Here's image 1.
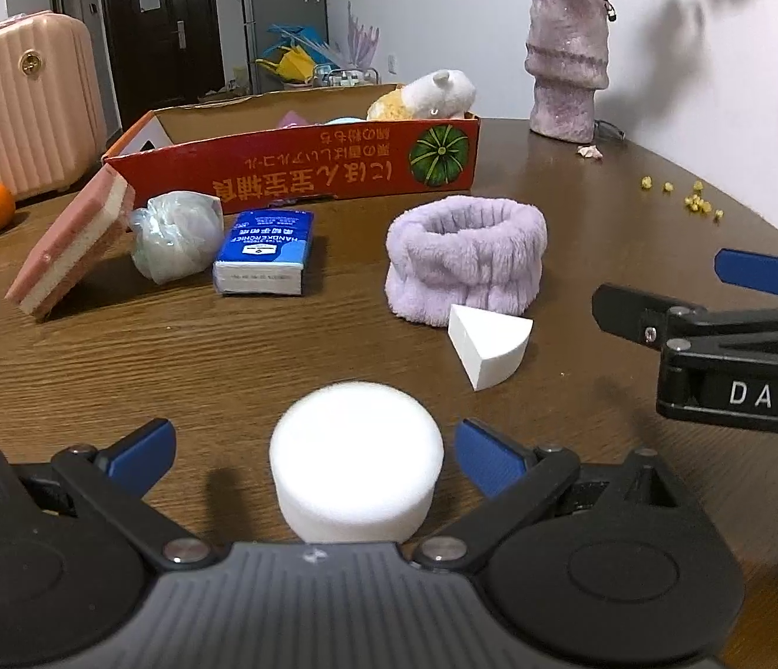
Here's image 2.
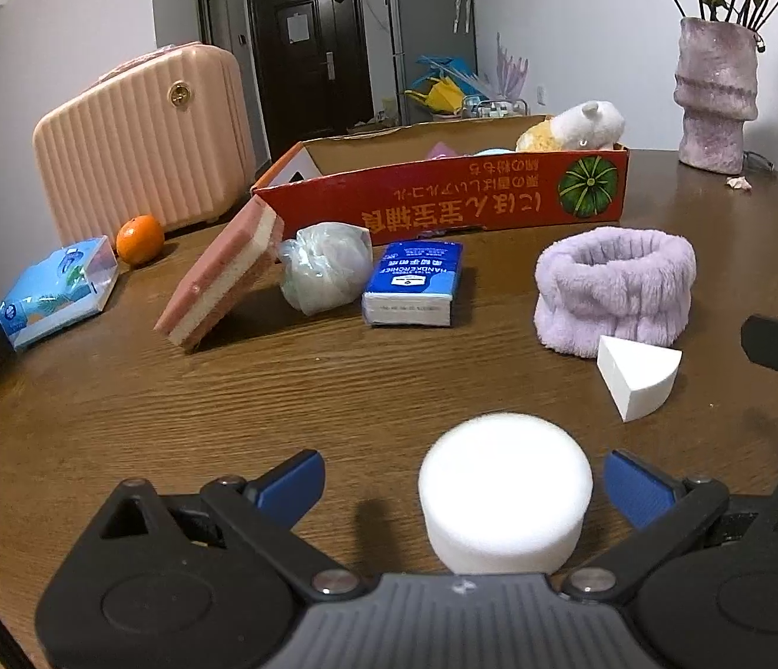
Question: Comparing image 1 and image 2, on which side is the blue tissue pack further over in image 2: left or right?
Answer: right

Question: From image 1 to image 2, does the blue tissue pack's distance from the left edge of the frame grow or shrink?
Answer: grow

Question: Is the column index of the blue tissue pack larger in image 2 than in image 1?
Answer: yes

